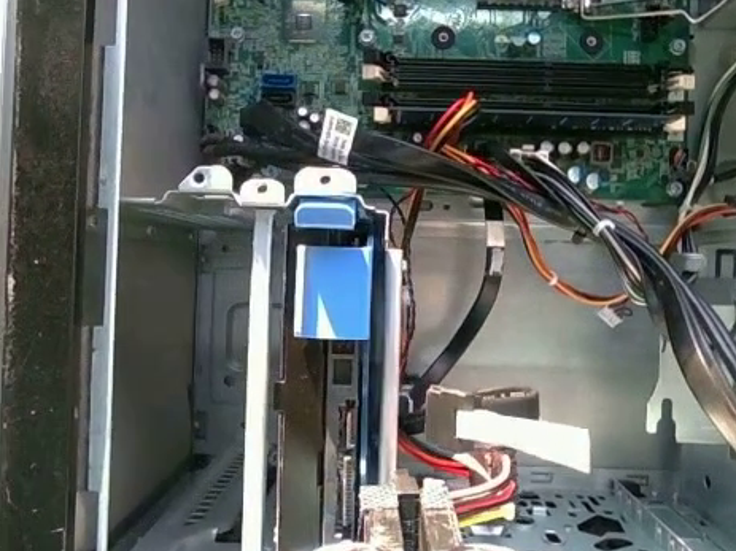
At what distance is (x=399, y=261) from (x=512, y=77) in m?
0.165

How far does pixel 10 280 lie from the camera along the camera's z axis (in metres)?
0.163

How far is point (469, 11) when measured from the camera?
31.6cm

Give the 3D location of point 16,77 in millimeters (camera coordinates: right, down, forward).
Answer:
(-92, -52, 162)

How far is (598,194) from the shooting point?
315 mm

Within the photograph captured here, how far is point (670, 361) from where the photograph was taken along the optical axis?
27.2cm

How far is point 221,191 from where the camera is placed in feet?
0.583

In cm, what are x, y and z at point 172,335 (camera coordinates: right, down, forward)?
(-8.9, 2.7, 28.9)

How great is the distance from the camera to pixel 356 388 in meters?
0.184

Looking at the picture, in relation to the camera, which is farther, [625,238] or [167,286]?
[167,286]

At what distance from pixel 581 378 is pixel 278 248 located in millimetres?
215

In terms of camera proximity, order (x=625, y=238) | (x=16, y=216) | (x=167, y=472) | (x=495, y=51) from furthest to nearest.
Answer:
(x=495, y=51) → (x=167, y=472) → (x=625, y=238) → (x=16, y=216)

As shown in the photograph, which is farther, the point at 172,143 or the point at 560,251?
the point at 560,251

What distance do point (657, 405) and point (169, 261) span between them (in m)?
0.223

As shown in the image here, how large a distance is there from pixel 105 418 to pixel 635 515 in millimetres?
240

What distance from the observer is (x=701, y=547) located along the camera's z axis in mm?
264

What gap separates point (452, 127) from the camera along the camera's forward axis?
0.829ft

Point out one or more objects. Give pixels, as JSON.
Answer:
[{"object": "wire", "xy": [485, 477]}]
